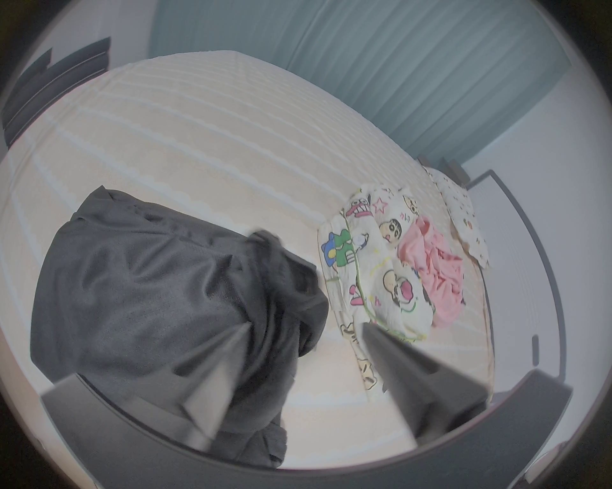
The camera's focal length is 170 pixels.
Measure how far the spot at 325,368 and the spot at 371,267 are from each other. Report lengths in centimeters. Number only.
12.8

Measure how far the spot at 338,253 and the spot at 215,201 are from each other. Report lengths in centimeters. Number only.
16.0

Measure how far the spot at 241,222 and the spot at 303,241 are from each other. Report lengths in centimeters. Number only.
8.3

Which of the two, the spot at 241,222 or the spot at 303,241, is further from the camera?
spot at 303,241

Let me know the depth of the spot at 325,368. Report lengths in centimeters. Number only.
15.7

